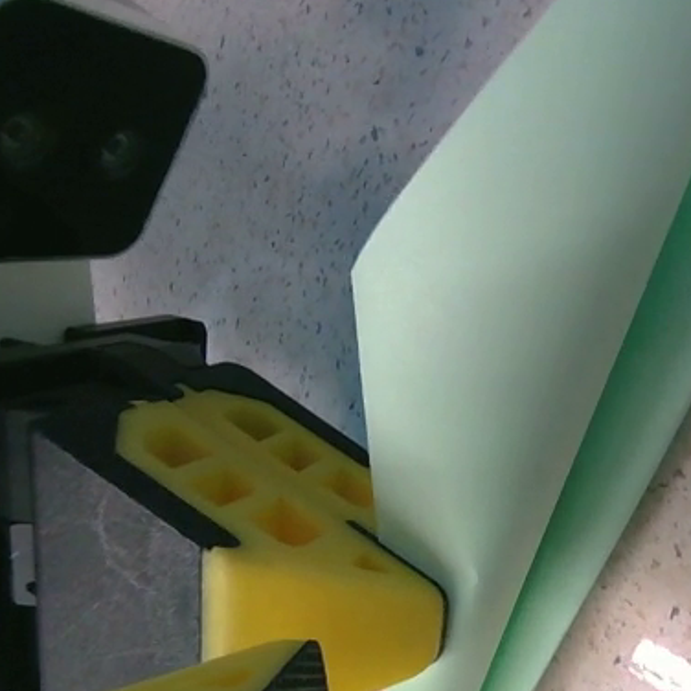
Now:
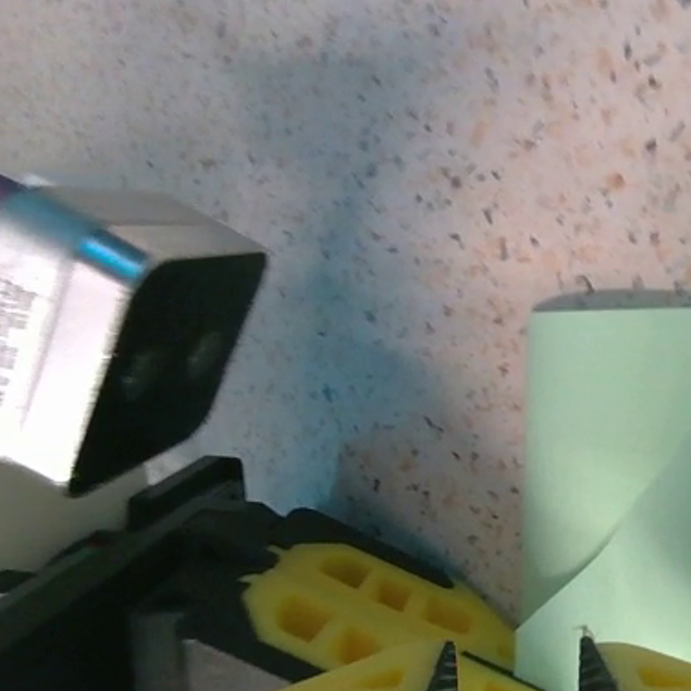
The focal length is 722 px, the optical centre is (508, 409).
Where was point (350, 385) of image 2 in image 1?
[395, 119]
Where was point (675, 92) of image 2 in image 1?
out of view
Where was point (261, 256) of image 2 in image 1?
moved
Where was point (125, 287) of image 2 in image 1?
moved
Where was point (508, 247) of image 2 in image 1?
out of view
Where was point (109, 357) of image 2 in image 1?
moved
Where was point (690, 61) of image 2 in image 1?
out of view
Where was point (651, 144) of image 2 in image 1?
out of view
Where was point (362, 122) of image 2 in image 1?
out of view
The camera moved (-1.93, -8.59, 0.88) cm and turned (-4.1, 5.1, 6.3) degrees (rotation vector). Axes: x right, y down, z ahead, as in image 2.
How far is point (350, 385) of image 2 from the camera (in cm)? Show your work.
Same point in image 1: (395, 119)
Lens distortion: small
Without the rotation = (395, 119) rotated by (4.1, -5.1, -6.3) degrees = (287, 69)
Parallax in y = 69 - 385 = -316 px
Pixels from centre = 69 - 409 = -340 px
Depth = (focal length × move down - pixels from centre × move ahead) / parallax = (722 × (-8.59) - (-340) × 0.88) / (-316) = (-6201.98 - (-299.2)) / (-316) = -5902.78 / (-316) = 18.7 cm
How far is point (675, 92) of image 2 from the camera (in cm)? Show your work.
Same point in image 1: out of view, so can't triangulate
Estimated depth ≈ 12.4 cm
